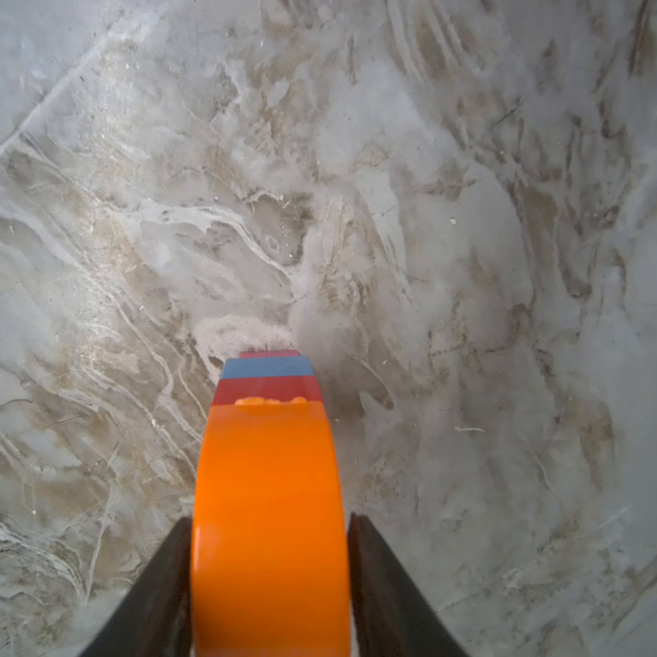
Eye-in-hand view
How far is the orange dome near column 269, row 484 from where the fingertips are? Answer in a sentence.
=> From the end effector fingertips to the orange dome near column 269, row 484 it is 2.1 centimetres.
